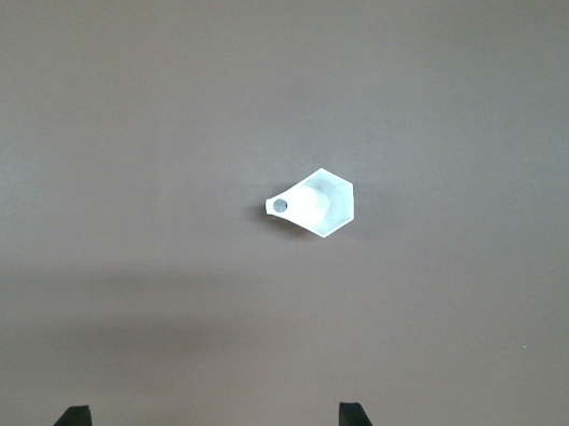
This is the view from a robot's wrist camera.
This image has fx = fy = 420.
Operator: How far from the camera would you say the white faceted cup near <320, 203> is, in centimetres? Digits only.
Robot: 59.1
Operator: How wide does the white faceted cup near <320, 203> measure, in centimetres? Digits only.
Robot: 9.8
